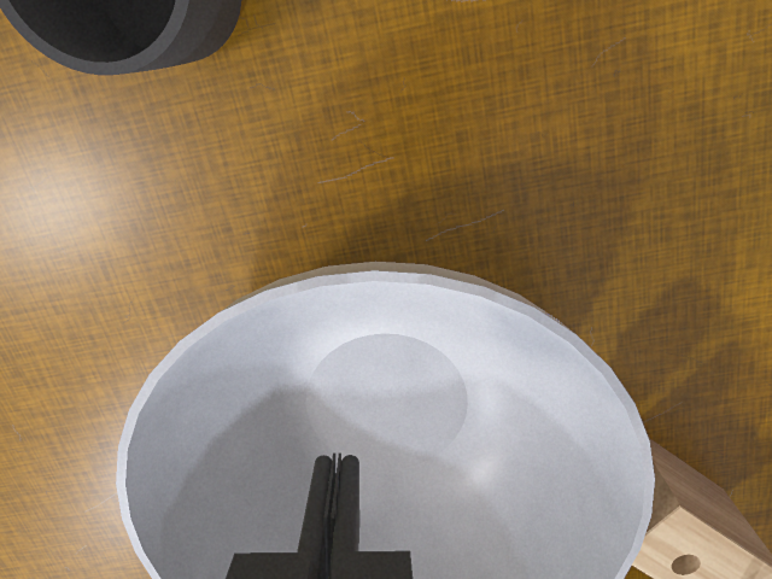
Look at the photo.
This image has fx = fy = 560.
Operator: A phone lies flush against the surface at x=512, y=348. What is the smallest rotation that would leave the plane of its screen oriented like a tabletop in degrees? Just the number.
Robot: 47
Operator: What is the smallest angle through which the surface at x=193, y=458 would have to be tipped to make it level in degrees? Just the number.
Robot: 59
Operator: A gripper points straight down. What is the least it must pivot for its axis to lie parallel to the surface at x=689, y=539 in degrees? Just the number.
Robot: 90
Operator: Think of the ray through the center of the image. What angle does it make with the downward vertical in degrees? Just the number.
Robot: 23
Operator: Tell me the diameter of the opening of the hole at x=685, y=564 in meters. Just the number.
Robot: 0.01
